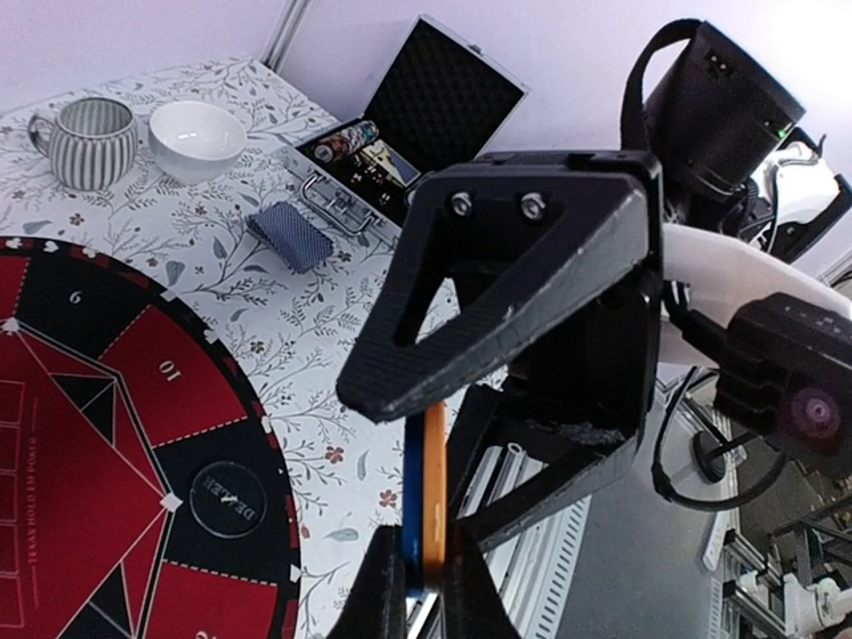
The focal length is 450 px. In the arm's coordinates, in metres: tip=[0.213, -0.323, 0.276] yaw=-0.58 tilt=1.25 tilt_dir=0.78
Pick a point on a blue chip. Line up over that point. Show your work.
Blue chip: at (413, 493)
Spot straight below the gripper: (227, 601)
Gap right in the picture ≈ -0.014 m (measured in the arm's xy plane; from this camera angle, the point appears right of the landing spot)
Gap up in the picture ≈ 0.004 m
Picture right, in the arm's axes = (cos(yaw), sin(yaw)) = (cos(-0.58), sin(-0.58)) = (0.836, -0.548)
Picture up, in the arm's axes = (-sin(yaw), cos(yaw)) = (0.548, 0.836)
Move = gap right * picture right + gap up * picture up = -0.014 * (0.836, -0.548) + 0.004 * (0.548, 0.836) = (-0.010, 0.011) m
Goal = tip + move = (0.213, -0.323) + (-0.010, 0.011) = (0.203, -0.312) m
Distance to move = sqrt((-0.010)^2 + 0.011^2) = 0.015 m
Lined up before the move (within 0.02 m)? 0.015 < 0.02, so yes
